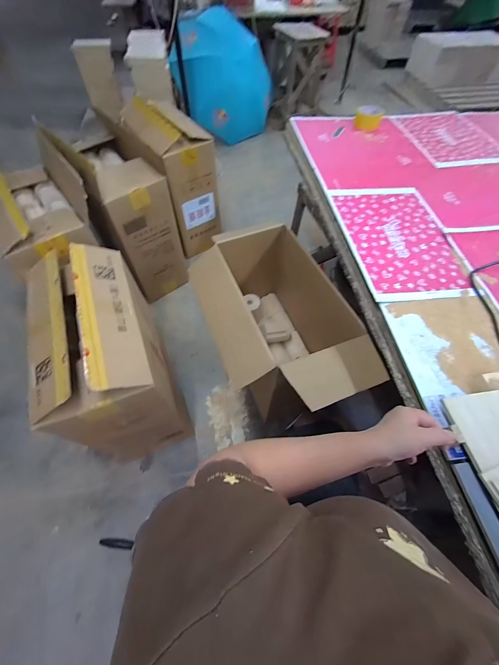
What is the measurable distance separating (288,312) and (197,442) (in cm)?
65.5

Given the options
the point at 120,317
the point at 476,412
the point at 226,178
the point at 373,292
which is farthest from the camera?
the point at 226,178

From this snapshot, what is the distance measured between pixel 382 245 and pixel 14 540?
1416 mm

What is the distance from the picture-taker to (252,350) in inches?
26.31

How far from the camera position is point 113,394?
1.904 ft

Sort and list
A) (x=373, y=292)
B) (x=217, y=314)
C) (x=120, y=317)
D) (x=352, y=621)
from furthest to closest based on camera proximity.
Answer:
(x=217, y=314) > (x=120, y=317) > (x=373, y=292) > (x=352, y=621)

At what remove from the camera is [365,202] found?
767 millimetres

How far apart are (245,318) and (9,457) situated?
1152 mm

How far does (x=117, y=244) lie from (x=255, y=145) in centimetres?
154.2

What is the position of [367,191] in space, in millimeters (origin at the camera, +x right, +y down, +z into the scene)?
(358, -427, 816)

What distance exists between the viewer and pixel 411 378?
509 millimetres

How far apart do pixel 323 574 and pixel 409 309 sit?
0.555 metres

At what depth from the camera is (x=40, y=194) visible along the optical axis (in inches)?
39.86

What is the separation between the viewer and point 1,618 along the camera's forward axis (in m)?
0.800

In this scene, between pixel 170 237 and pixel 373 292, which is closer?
pixel 373 292

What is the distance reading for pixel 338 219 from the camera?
726 mm

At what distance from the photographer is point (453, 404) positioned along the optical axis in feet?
1.444

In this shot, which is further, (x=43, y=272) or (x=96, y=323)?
(x=43, y=272)

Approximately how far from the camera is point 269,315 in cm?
111.6

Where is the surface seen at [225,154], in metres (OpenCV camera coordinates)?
(-0.188, -1.379, 2.083)

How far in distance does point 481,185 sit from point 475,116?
0.432 metres

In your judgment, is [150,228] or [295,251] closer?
[295,251]

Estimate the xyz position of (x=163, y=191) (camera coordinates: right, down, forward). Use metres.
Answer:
(-0.340, -0.558, 1.064)
